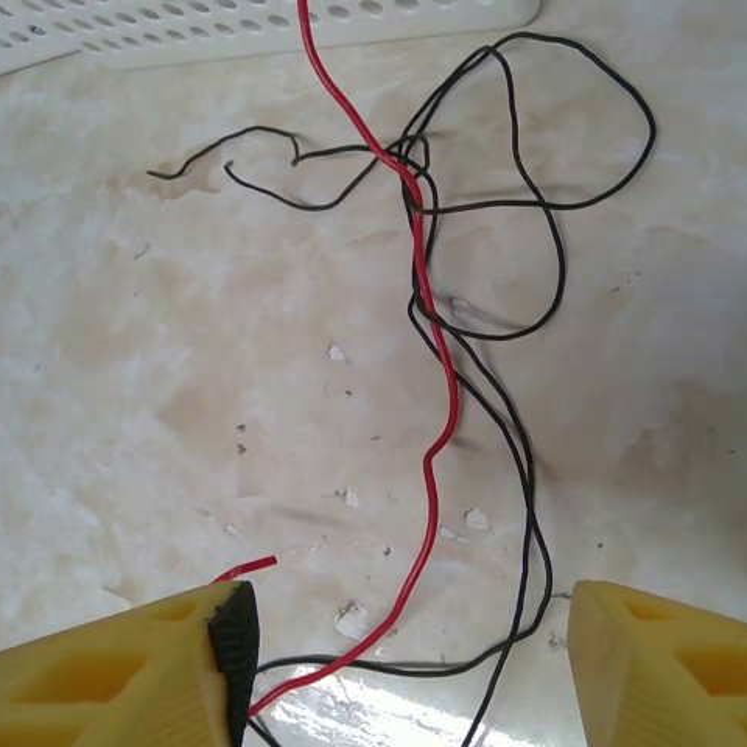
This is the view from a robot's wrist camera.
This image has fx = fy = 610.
Q1. Measure the gap from the fingertips to the basket at (145, 31).
A1. 29.2 cm

